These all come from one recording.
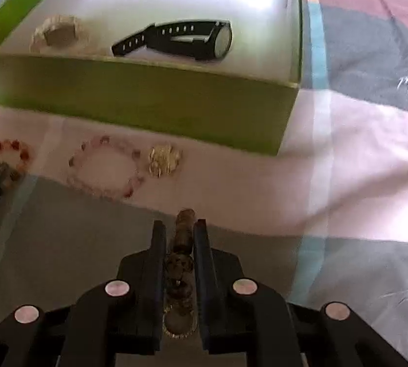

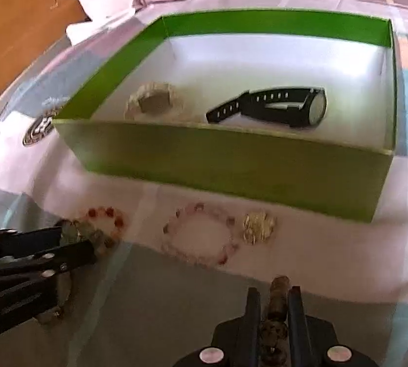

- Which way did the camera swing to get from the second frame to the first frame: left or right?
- Right.
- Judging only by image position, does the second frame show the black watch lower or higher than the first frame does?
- Lower.
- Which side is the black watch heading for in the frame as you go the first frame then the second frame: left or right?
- Right.
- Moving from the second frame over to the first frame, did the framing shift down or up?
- Down.
